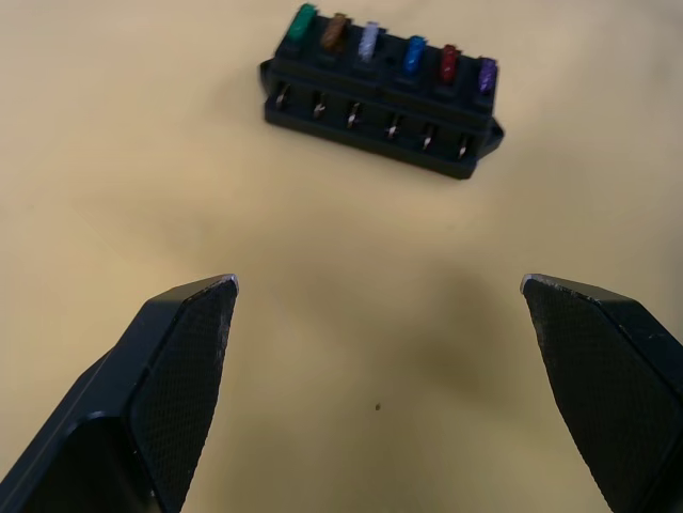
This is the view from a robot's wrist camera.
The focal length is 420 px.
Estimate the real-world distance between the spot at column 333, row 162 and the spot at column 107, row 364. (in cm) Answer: ~14.1 centimeters
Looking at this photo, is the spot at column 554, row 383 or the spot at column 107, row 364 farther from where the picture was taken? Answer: the spot at column 554, row 383
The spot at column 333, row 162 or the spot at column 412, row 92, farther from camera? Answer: the spot at column 333, row 162
